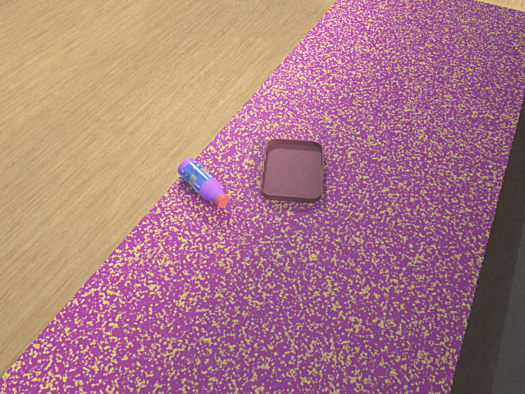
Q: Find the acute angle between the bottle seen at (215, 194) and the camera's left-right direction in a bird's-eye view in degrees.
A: 47 deg
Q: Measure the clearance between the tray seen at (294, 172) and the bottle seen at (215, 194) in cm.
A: 7 cm
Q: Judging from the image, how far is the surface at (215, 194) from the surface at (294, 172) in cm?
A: 20 cm
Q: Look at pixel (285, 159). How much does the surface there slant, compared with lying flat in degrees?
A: 0 deg
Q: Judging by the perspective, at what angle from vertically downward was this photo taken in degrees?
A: 36 deg
